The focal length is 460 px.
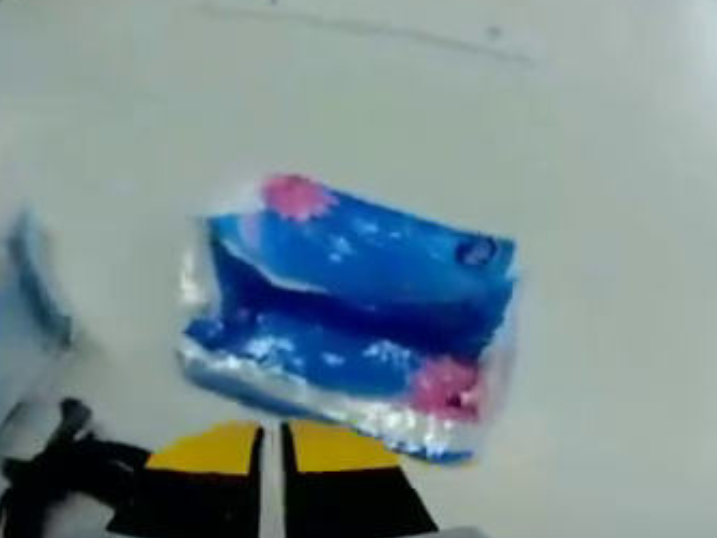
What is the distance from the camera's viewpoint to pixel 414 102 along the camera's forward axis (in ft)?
0.91

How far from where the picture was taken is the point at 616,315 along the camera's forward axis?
199 mm

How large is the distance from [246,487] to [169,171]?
0.21 metres

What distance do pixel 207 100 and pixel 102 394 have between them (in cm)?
20.2

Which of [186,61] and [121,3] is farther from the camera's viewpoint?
[121,3]

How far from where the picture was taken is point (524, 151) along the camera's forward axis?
0.26 meters

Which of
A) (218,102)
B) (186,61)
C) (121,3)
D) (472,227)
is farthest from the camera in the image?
(121,3)

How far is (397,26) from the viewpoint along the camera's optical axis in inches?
12.97

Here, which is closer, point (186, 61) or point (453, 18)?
point (186, 61)

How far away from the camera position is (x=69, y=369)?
0.18 meters

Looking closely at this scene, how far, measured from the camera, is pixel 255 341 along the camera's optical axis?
0.18 metres

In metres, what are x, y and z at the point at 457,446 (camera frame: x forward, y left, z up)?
(0.168, -0.041, -0.069)

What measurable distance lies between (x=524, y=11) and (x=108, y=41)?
387mm

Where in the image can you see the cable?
(54, 489)

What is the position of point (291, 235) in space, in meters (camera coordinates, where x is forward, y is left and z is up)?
(0.209, 0.031, 0.015)

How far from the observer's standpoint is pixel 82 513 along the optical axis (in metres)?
0.14

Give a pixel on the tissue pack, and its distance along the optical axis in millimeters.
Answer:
(356, 319), 181 millimeters

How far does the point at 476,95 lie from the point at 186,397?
248 millimetres

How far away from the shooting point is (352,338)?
0.605 feet
